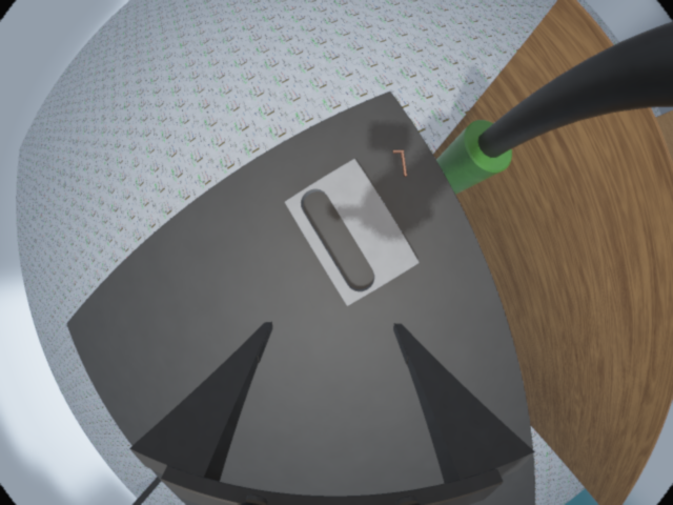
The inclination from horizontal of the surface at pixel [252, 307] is 0°.
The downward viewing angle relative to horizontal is 85°.
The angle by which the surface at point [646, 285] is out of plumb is 0°.
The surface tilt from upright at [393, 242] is 90°.
